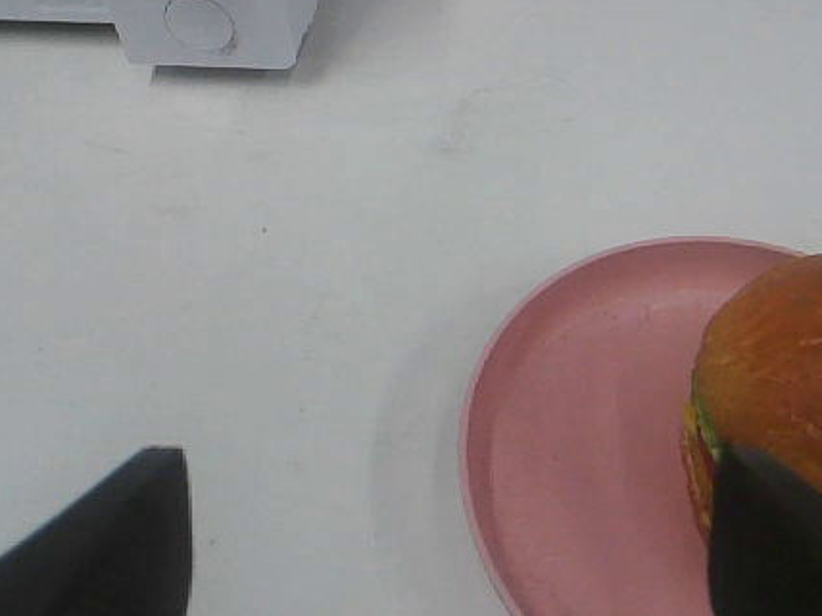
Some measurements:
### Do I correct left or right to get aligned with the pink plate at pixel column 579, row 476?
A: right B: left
A: right

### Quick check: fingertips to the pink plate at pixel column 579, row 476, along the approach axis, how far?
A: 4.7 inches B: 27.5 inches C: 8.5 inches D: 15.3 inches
C: 8.5 inches

